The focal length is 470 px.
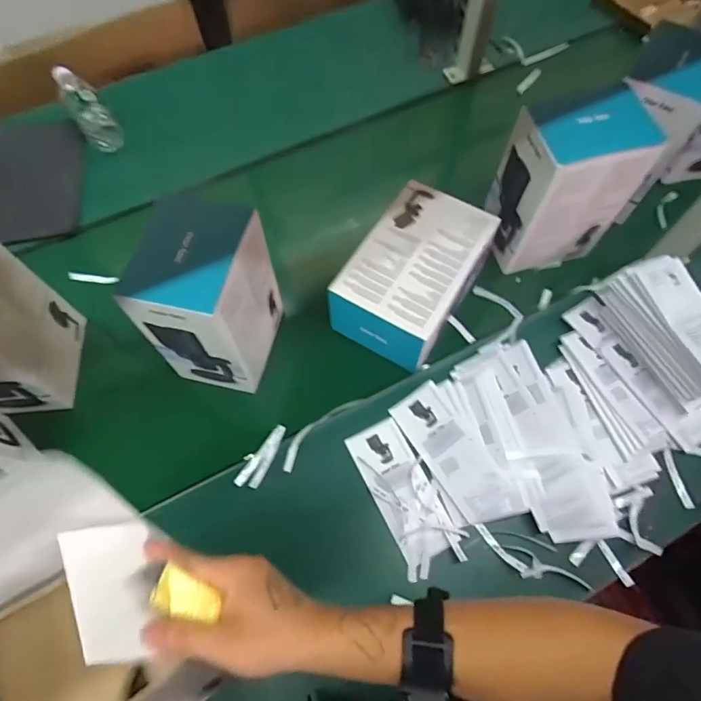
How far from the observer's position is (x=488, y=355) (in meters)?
0.677

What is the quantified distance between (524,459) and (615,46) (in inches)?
33.52

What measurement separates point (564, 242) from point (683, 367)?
238 millimetres

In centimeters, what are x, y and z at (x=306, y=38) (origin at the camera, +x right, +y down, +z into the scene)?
(-10.2, -72.0, 108.5)

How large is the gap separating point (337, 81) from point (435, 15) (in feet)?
0.803

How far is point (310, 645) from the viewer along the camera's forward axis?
33.0 cm

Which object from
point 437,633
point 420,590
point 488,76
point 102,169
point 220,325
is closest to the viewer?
point 437,633

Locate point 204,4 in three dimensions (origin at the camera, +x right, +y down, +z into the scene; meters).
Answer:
(-0.315, -0.745, 1.014)

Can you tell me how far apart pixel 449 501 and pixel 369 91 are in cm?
89.9

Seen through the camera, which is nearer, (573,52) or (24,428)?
(24,428)

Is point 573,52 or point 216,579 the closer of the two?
point 216,579

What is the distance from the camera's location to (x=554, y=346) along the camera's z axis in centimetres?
70.1

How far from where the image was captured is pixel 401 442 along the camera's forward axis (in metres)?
0.651

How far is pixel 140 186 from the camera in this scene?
905 mm

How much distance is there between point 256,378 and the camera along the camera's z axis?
688 mm

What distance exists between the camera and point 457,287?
65.3 centimetres

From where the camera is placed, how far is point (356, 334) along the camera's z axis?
69.0cm

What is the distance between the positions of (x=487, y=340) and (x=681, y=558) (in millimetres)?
386

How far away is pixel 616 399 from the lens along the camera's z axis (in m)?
0.660

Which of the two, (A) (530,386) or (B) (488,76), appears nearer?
(A) (530,386)

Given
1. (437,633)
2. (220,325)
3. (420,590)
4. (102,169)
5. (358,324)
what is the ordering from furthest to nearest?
(102,169)
(358,324)
(420,590)
(220,325)
(437,633)

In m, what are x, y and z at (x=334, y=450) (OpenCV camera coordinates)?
(-0.022, 0.139, 0.654)

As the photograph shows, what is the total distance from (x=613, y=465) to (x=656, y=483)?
6.2 cm
